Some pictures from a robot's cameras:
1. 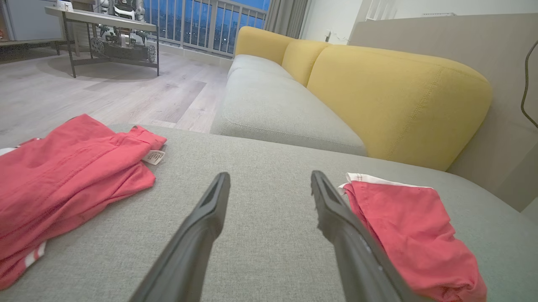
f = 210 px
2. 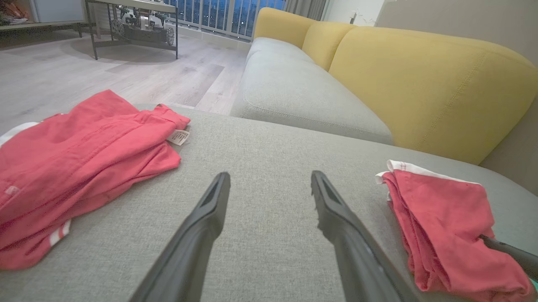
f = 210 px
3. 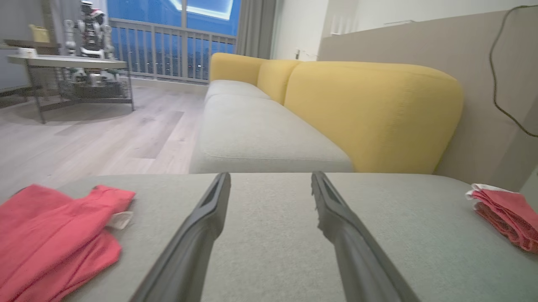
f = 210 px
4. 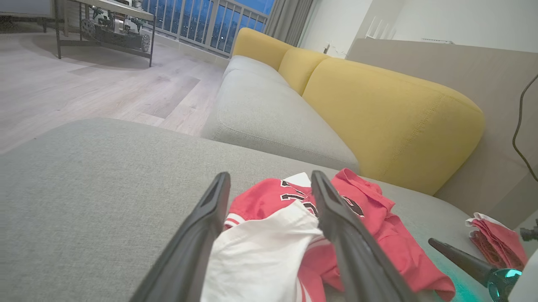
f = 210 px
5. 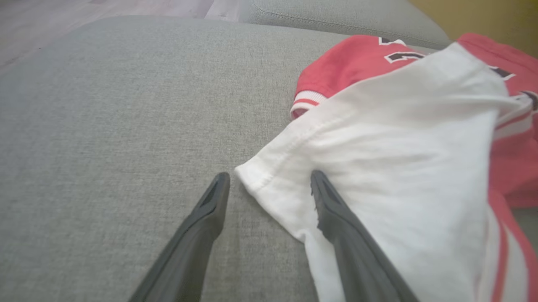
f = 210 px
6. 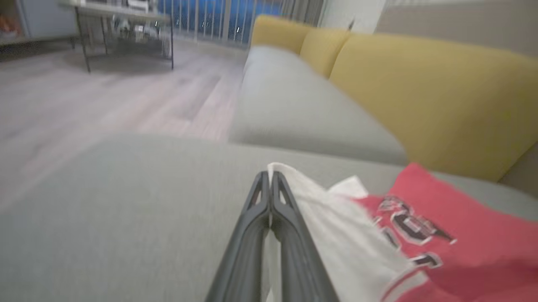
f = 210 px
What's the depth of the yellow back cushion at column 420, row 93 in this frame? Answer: About 27.3 in.
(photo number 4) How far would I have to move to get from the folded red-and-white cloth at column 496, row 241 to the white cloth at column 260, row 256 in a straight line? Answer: roughly 19.3 in
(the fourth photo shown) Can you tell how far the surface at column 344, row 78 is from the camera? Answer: Maybe 43.3 in.
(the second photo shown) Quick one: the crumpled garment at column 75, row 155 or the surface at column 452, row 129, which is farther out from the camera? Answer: My answer is the surface at column 452, row 129.
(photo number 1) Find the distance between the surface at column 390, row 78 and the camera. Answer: Its depth is about 29.9 in.
